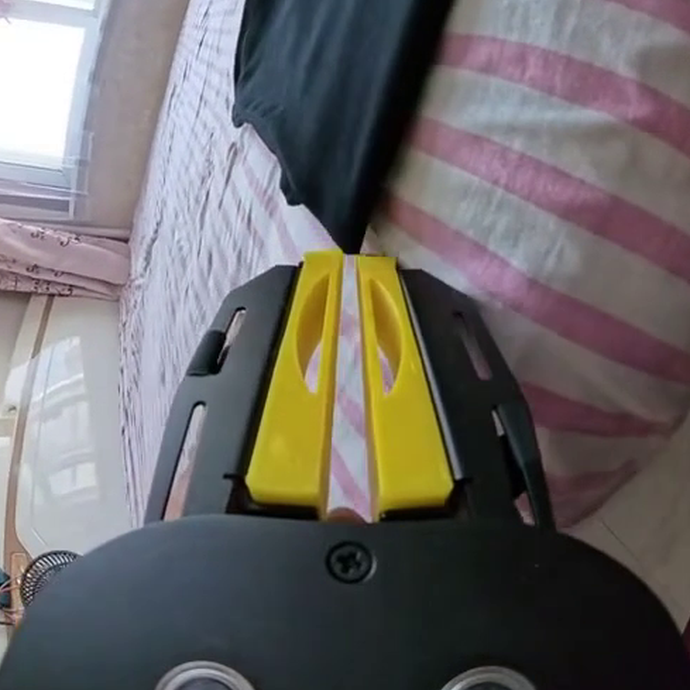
Estimate the camera's range to point (130, 254). Answer in a sentence.
I'd estimate 2.50 m.

Give the 3D distance separating point (50, 247) and point (51, 20). Tell me briefly.
About 1.55 m.

Is point (51, 20) nearer to the camera than point (452, 68), or the other way round? Answer in a sentence.
Point (452, 68) is closest.

What's the depth to point (527, 55)? Tell me briefly.
Roughly 0.14 m.

